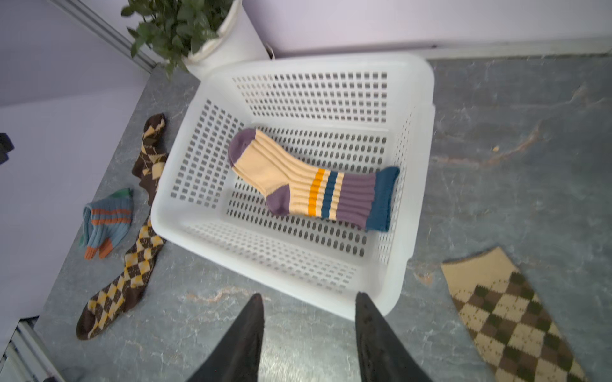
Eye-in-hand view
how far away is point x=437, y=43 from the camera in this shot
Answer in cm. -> 33.3 centimetres
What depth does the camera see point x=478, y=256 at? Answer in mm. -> 251 millimetres
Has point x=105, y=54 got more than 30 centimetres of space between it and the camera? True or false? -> true
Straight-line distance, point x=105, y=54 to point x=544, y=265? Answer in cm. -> 97.5 centimetres
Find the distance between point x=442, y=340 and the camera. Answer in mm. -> 243 millimetres
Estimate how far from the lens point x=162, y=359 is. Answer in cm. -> 36.7 centimetres
